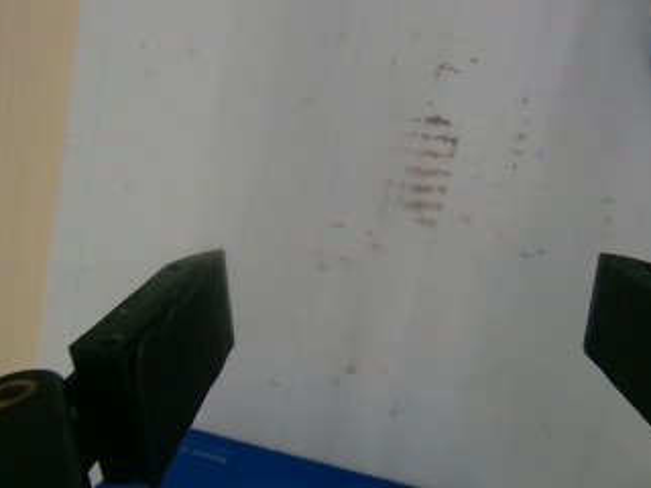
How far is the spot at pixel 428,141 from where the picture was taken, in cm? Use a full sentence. In this image, the depth of the spot at pixel 428,141 is roughly 28.7 centimeters.
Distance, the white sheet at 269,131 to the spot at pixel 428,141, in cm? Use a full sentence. The white sheet at 269,131 and the spot at pixel 428,141 are 10.9 centimeters apart.
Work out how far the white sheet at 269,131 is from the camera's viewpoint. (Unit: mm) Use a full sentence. Relative to the camera, the white sheet at 269,131 sits at a depth of 310 millimeters.
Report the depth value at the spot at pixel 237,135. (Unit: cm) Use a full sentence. The distance from the camera to the spot at pixel 237,135 is 31.6 centimeters.
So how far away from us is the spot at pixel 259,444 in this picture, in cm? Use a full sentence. Relative to the camera, the spot at pixel 259,444 sits at a depth of 33.7 centimeters.
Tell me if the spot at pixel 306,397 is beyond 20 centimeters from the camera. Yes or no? Yes.
